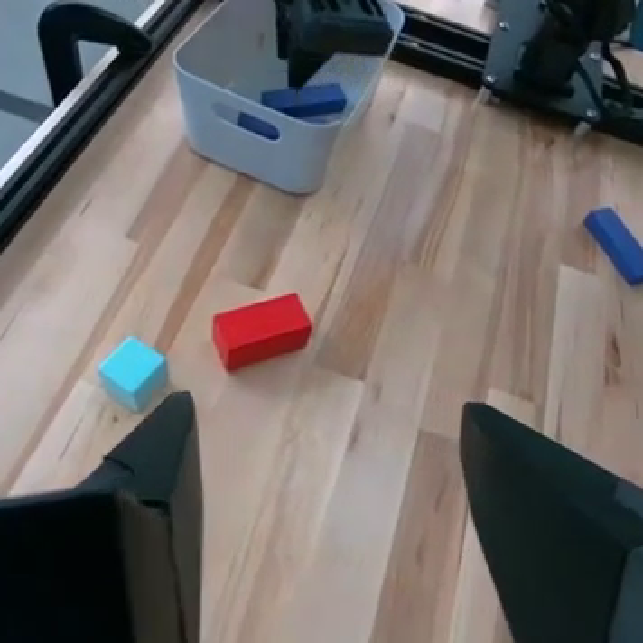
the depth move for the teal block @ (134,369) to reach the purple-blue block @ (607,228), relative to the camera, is farther
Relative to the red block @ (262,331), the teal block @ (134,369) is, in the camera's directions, 7.5 cm to the left, 2.3 cm down and 3.0 cm back.
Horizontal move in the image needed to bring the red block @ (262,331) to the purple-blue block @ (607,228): right.
